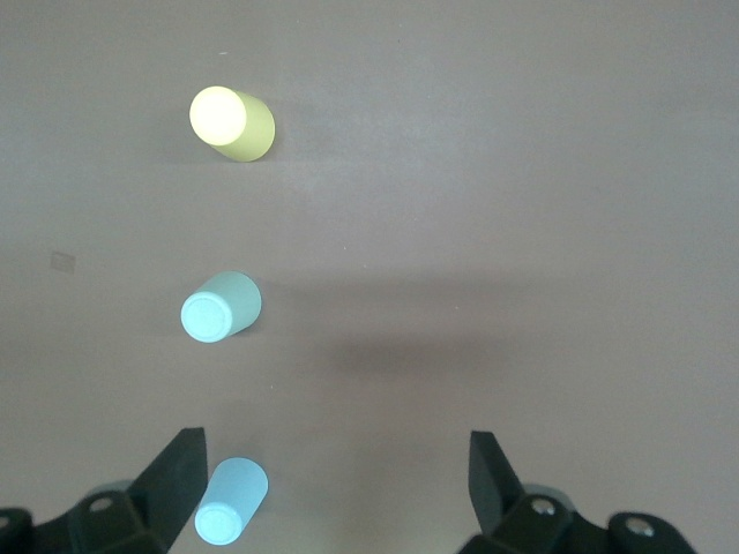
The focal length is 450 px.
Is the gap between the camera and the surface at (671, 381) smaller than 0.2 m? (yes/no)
no
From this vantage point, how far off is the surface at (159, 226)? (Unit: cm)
I'd estimate 54 cm.
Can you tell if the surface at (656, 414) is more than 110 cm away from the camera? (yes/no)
no
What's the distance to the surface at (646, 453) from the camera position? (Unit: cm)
I'd estimate 58 cm.
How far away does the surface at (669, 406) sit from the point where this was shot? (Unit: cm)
It's about 56 cm away.
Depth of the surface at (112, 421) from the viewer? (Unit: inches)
Roughly 23 in.
